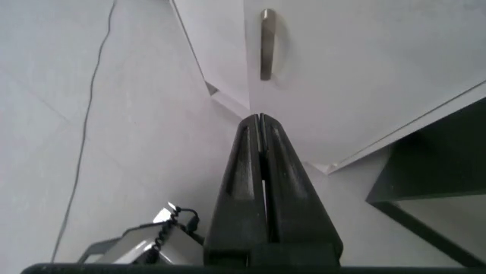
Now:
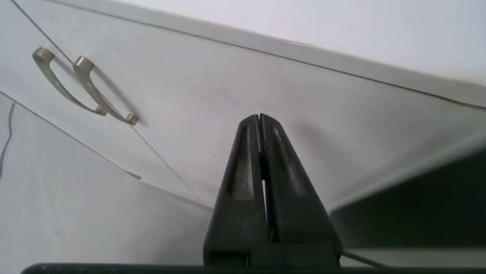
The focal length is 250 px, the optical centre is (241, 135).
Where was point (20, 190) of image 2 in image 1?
[114, 80]
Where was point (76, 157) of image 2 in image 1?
[162, 64]
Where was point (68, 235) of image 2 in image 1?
[147, 127]
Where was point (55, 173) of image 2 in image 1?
[143, 73]
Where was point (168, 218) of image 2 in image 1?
[231, 136]
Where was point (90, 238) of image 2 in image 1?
[164, 134]
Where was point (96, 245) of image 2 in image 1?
[168, 141]
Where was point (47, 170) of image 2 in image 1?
[137, 69]
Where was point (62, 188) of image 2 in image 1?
[147, 87]
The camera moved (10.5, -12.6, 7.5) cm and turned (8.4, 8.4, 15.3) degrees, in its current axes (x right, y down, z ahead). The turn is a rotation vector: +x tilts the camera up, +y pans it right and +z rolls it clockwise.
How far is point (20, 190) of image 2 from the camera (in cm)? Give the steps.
In image 1: (114, 80)
Lens distortion: small
With the camera's turn undone = (114, 80) rotated by (-8.4, -8.4, -15.3) degrees = (60, 157)
Disparity in x = 60 − 20 = 40 px
Pixels from centre = 60 − 241 = -181 px
Depth = (focal length × move right − pixels from centre × move ahead) / disparity = (250 × 10.5 − (-181) × 7.5) / 40 = (2625 − (-1357.5)) / 40 = 3982.5 / 40 = 99.6 cm
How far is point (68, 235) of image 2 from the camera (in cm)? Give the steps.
In image 1: (147, 127)
Lens distortion: small
With the camera's turn undone = (147, 127) rotated by (-8.4, -8.4, -15.3) degrees = (108, 197)
Disparity in x = 108 − 68 = 40 px
Pixels from centre = 108 − 241 = -133 px
Depth = (focal length × move right − pixels from centre × move ahead) / disparity = (250 × 10.5 − (-133) × 7.5) / 40 = (2625 − (-997.5)) / 40 = 3622.5 / 40 = 90.6 cm
